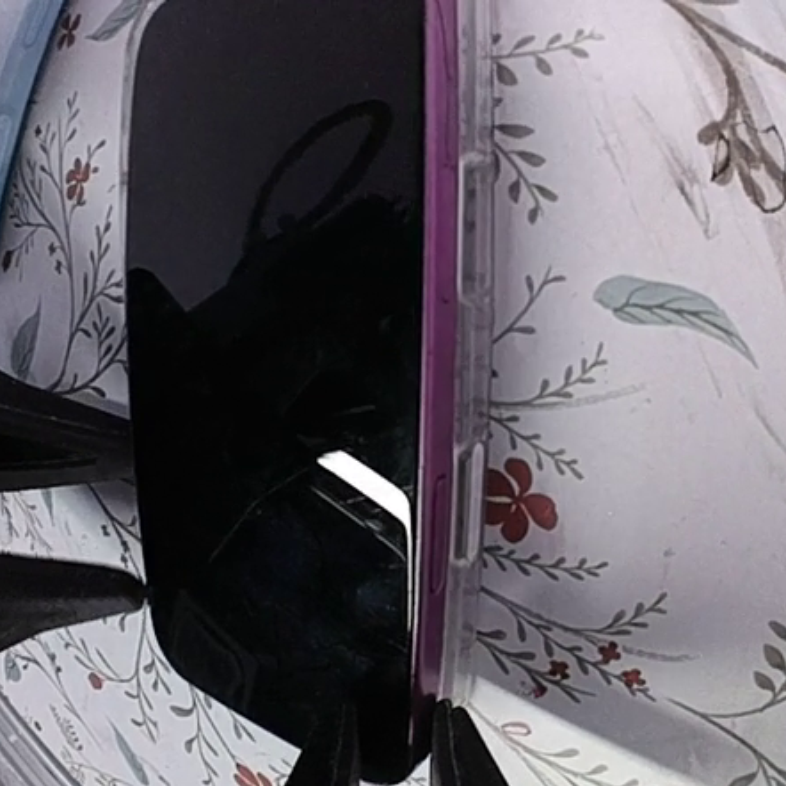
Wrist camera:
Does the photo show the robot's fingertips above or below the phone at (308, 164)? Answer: Below.
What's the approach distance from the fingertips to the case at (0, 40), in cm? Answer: Around 12.7 cm.
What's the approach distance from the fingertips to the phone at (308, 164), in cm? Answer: Around 2.8 cm.
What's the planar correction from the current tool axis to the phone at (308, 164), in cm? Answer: 1.2 cm left / 8.6 cm up.
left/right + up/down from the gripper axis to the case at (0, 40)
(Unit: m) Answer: 0.131 m left / 0.141 m up.
